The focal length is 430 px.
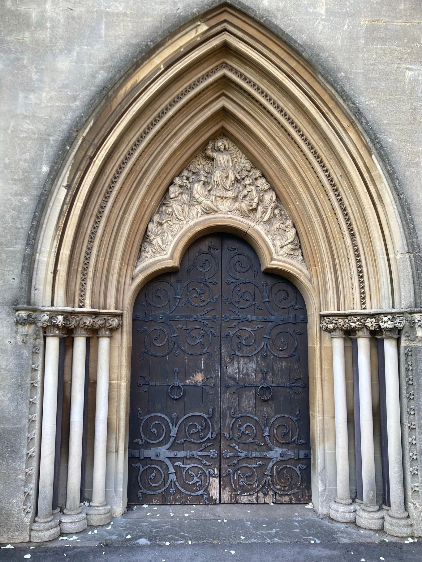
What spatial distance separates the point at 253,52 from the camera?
445cm

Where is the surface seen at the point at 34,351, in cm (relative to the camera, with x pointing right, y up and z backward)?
(-163, -65, -398)

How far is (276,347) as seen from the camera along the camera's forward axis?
195 inches

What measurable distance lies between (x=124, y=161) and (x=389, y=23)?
123 inches

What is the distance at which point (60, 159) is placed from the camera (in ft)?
13.6

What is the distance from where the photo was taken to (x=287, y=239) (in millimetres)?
4937

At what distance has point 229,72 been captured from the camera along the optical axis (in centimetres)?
467

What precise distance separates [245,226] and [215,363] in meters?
1.62

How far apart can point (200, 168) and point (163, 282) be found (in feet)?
4.69

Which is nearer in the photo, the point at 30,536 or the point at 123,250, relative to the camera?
the point at 30,536

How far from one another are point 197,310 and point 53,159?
2210 mm

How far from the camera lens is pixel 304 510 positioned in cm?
456

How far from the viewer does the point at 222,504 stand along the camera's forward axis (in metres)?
4.71

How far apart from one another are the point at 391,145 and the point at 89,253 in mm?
3276

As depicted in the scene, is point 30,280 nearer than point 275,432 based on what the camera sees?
Yes

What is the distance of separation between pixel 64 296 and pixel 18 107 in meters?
1.92

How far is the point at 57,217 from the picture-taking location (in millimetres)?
4098

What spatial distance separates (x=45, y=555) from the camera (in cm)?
364

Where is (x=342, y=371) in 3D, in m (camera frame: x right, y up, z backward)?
(1.36, -0.94, -4.44)

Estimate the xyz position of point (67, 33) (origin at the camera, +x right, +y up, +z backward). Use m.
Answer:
(-1.44, 2.50, -4.30)

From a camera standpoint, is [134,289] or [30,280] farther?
[134,289]
